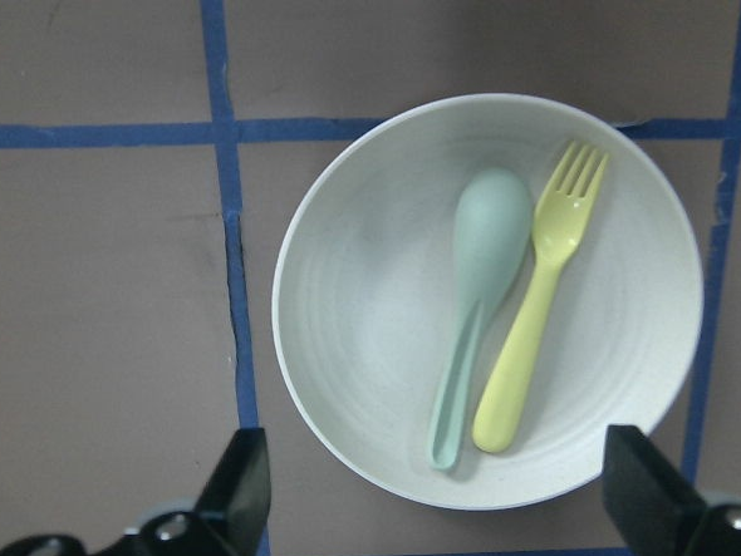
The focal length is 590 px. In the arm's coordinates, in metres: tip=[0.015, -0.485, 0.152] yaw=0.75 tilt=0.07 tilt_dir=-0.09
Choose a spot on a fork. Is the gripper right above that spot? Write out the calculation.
Fork: at (534, 315)
Going straight down, the gripper lands at: (408, 304)
Error right in the picture ≈ 0.060 m
Error up in the picture ≈ -0.004 m
Picture right, in the arm's axes = (cos(yaw), sin(yaw)) = (cos(0.75), sin(0.75)) = (0.732, 0.682)
Picture up, in the arm's axes = (-sin(yaw), cos(yaw)) = (-0.682, 0.732)
Move = error right × picture right + error up × picture up = 0.060 × (0.732, 0.682) + (-0.004) × (-0.682, 0.732) = (0.047, 0.038) m
Target = tip + move = (0.015, -0.485) + (0.047, 0.038) = (0.062, -0.447) m
Length of the move = √(0.047² + 0.038²) = 0.060 m
Lined up (within 0.02 m)? 0.060 ≥ 0.02, so no
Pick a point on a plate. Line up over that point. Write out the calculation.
Plate: at (359, 315)
Going straight down, the gripper lands at: (408, 304)
Error right in the picture ≈ -0.025 m
Error up in the picture ≈ -0.004 m
Picture right, in the arm's axes = (cos(yaw), sin(yaw)) = (cos(0.75), sin(0.75)) = (0.732, 0.682)
Picture up, in the arm's axes = (-sin(yaw), cos(yaw)) = (-0.682, 0.732)
Move = error right × picture right + error up × picture up = -0.025 × (0.732, 0.682) + (-0.004) × (-0.682, 0.732) = (-0.016, -0.020) m
Target = tip + move = (0.015, -0.485) + (-0.016, -0.020) = (-0.001, -0.505) m
Length of the move = √((-0.016)² + (-0.020)²) = 0.026 m
Lined up before the move (within 0.02 m)? 0.026 ≥ 0.02, so no
